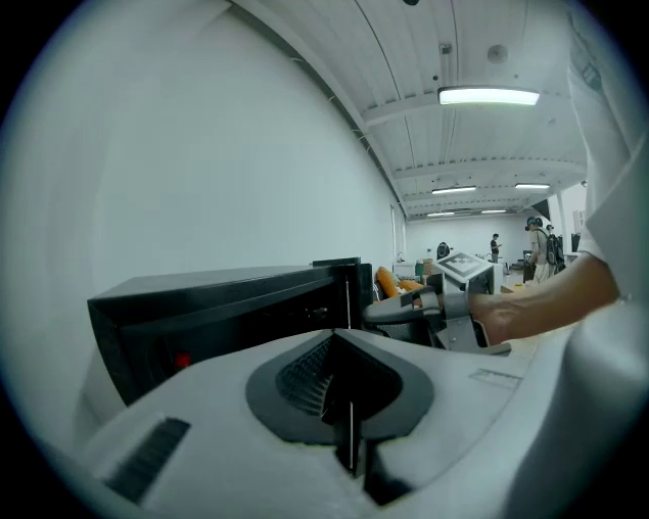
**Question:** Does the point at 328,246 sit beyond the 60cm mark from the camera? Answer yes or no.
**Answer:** yes

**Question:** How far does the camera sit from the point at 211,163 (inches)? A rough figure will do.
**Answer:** The point at 211,163 sits about 17in away.

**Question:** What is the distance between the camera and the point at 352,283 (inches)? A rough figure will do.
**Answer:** 13in from the camera.

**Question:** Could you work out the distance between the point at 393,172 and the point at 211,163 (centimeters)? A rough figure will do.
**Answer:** My estimate is 351cm.

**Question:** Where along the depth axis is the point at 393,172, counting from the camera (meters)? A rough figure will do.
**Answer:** Its depth is about 2.92m.

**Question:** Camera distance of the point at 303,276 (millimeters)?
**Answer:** I'd say 230mm.

